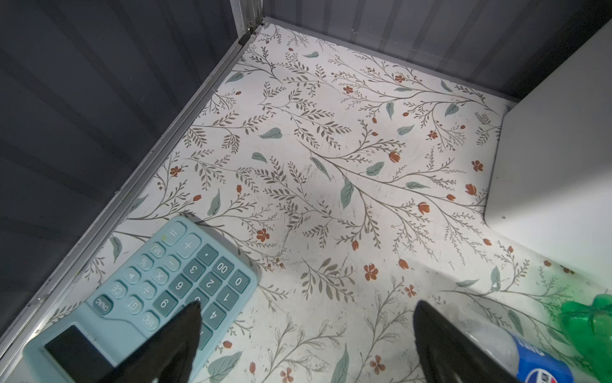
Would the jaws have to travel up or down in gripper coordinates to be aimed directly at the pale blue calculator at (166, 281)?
down
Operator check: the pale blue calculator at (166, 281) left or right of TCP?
left
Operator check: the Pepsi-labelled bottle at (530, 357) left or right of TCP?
right
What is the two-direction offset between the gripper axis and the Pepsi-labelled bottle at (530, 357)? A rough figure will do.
17 cm to the right, 9 cm down
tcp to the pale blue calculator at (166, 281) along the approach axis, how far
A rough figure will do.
9 cm
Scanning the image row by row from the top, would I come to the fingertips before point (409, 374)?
yes
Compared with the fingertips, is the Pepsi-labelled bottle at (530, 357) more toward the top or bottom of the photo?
bottom
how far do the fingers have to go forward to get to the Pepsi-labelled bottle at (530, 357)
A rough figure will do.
3 cm
